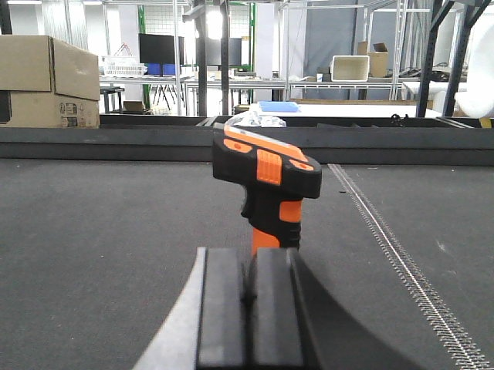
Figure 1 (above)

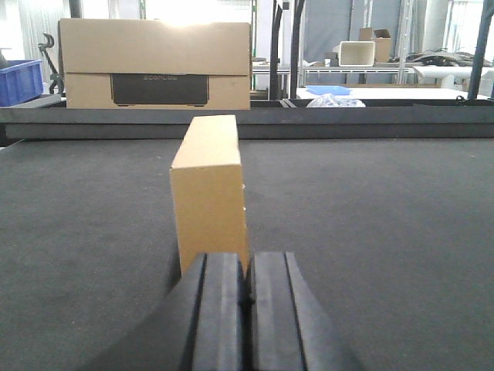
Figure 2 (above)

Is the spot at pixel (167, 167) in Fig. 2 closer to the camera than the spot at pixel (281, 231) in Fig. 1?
Nope.
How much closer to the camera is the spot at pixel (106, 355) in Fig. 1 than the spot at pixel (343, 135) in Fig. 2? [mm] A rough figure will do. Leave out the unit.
694
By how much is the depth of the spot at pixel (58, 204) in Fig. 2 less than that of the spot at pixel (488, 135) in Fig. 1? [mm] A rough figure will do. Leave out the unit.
318
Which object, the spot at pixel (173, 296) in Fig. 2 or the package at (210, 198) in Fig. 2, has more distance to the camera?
package at (210, 198) in Fig. 2
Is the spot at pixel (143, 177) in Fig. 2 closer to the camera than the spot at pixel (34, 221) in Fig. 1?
Nope.
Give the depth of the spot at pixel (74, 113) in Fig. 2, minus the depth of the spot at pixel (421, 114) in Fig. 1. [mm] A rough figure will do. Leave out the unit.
-1038
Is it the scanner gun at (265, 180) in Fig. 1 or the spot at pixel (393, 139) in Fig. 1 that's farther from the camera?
spot at pixel (393, 139) in Fig. 1
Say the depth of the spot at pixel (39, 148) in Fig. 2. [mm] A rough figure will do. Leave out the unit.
916
